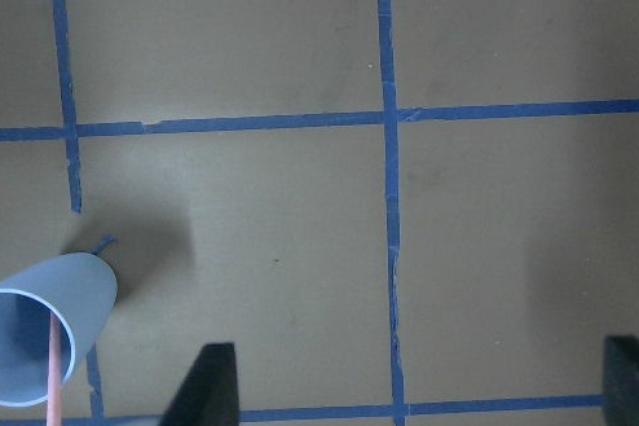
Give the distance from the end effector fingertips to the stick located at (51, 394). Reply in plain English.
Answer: From the end effector fingertips to the stick located at (51, 394) it is 30.8 centimetres.
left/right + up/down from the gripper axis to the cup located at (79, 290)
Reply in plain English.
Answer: The alignment correction needed for the cup located at (79, 290) in the end effector's frame is 21.2 centimetres to the left and 7.6 centimetres down.
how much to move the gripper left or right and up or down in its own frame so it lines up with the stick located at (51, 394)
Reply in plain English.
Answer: The alignment correction needed for the stick located at (51, 394) in the end effector's frame is 20.8 centimetres to the left and 12.3 centimetres down.
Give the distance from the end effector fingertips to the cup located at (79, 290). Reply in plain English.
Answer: From the end effector fingertips to the cup located at (79, 290) it is 33.0 centimetres.
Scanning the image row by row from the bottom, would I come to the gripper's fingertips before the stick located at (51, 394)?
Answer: No.
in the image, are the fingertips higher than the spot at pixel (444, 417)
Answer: Yes.
